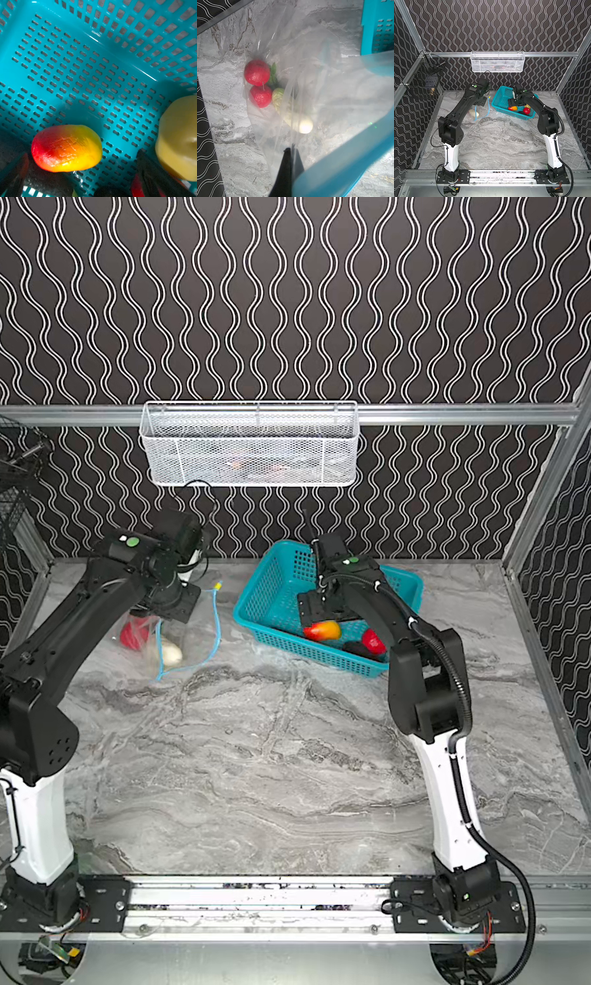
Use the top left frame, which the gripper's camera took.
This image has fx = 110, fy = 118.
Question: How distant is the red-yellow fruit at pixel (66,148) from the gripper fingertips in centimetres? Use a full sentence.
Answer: From the end effector fingertips to the red-yellow fruit at pixel (66,148) it is 2.1 cm.

